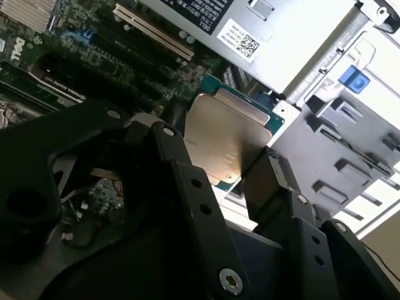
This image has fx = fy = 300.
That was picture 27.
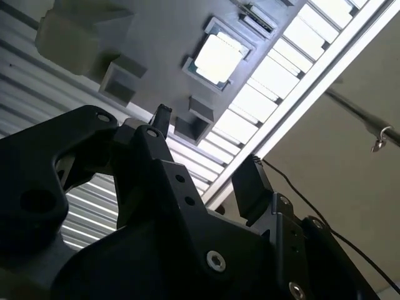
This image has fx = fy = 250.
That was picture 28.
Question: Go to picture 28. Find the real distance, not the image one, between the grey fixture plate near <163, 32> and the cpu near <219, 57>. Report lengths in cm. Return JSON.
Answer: {"value_cm": 6.6}

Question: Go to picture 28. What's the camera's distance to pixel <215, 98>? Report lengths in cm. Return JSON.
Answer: {"value_cm": 30.6}

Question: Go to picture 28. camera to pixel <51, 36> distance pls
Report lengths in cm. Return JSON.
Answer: {"value_cm": 14.1}

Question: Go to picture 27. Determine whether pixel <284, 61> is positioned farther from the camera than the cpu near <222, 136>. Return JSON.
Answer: {"value": true}

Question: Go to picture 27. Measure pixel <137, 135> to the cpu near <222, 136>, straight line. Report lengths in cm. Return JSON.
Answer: {"value_cm": 4.5}

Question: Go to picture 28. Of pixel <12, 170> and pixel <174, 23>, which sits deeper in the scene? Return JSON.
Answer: {"value": "pixel <174, 23>"}

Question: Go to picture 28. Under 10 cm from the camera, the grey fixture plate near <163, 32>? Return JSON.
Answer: {"value": false}

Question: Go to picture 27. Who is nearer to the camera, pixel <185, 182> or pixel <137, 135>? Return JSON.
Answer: {"value": "pixel <185, 182>"}

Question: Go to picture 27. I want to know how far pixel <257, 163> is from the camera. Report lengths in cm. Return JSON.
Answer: {"value_cm": 14.5}

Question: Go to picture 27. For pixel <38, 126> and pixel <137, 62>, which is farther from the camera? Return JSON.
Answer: {"value": "pixel <137, 62>"}

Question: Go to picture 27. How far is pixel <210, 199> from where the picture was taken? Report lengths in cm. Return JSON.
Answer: {"value_cm": 8.4}

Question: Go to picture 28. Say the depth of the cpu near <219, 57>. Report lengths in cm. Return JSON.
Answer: {"value_cm": 26.7}

